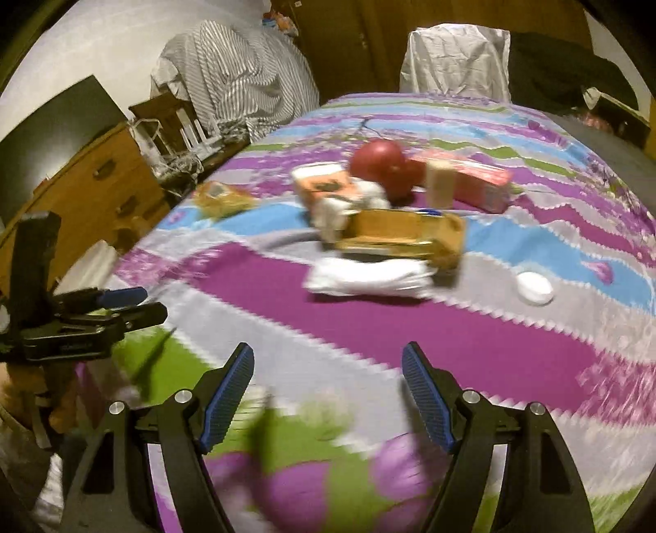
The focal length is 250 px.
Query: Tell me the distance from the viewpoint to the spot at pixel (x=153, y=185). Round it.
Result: Roughly 76 centimeters
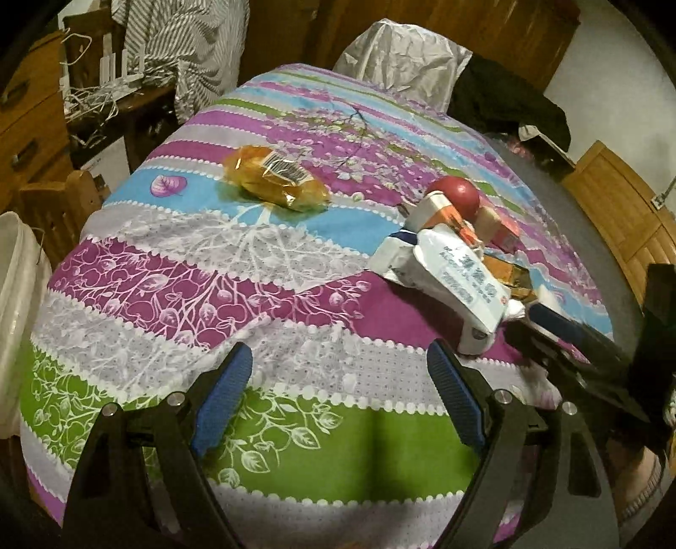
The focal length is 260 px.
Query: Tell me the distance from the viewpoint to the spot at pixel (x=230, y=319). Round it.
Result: Roughly 15 centimeters
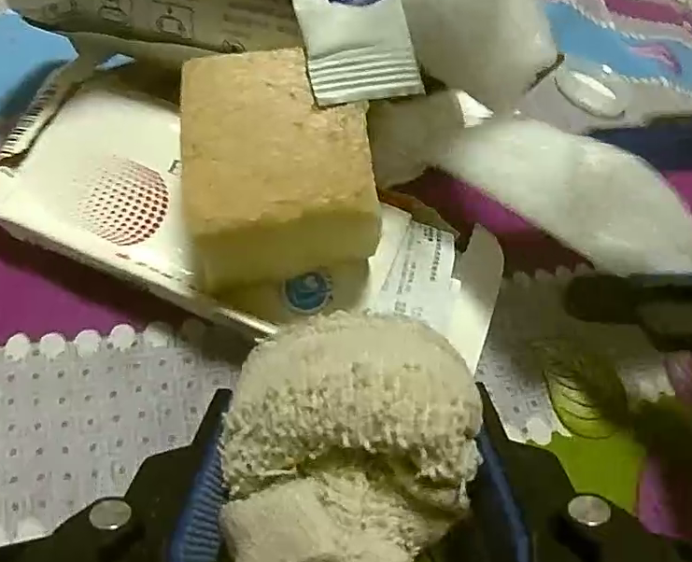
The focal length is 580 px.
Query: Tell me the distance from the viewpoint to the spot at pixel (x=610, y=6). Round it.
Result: Roughly 33 centimeters
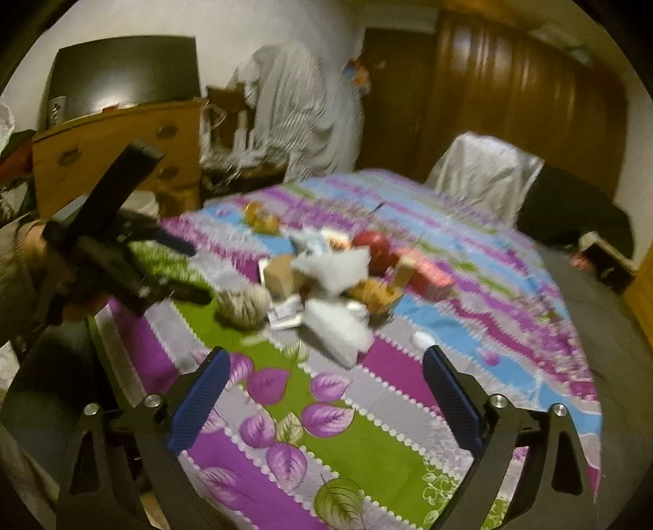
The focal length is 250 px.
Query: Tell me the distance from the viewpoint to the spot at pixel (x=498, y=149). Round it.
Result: Roughly 113 centimeters
